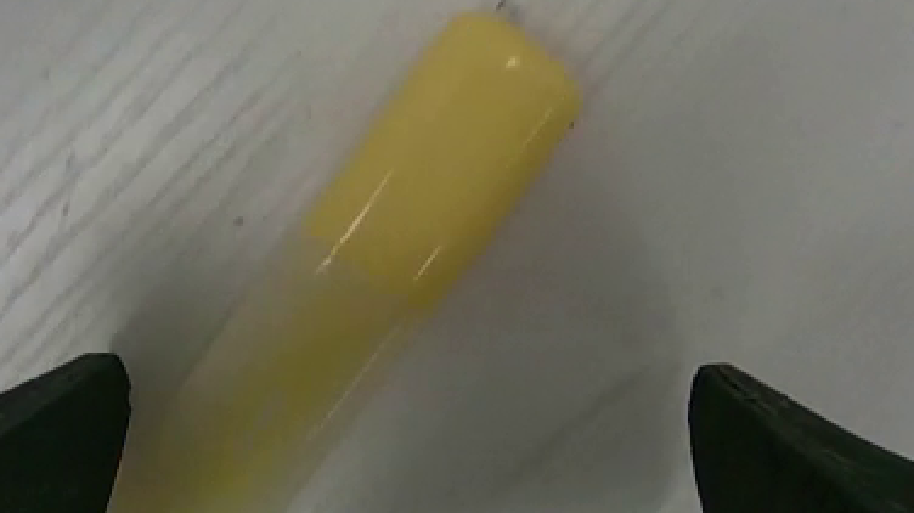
**Question:** How far forward must the end effector still travel before its fingertips draw level with the yellow highlighter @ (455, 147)?
**Answer:** 0.02 m

